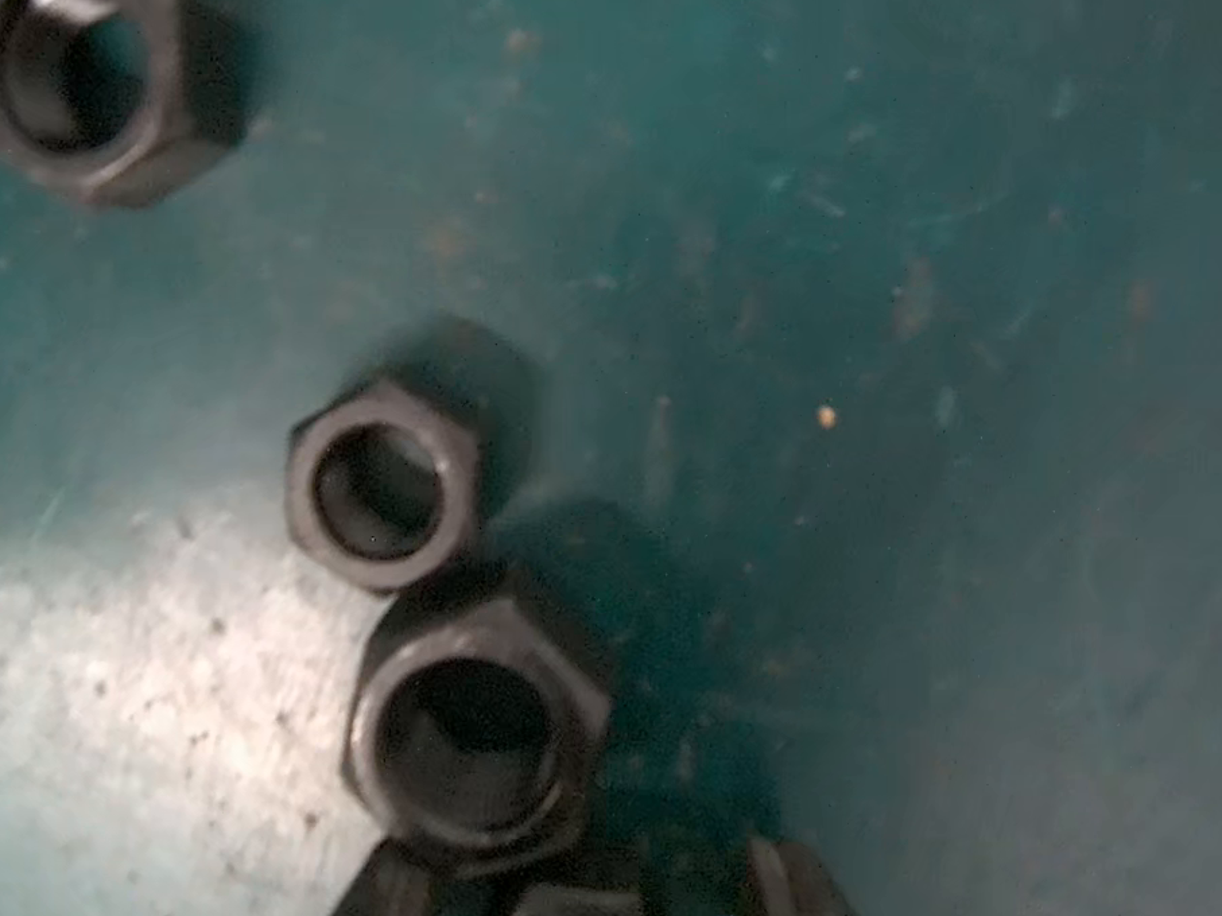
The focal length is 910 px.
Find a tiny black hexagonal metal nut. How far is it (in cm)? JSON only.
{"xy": [384, 450], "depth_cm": 9.3}
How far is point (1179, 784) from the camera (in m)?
0.094
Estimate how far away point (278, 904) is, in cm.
10.1
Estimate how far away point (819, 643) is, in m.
0.095
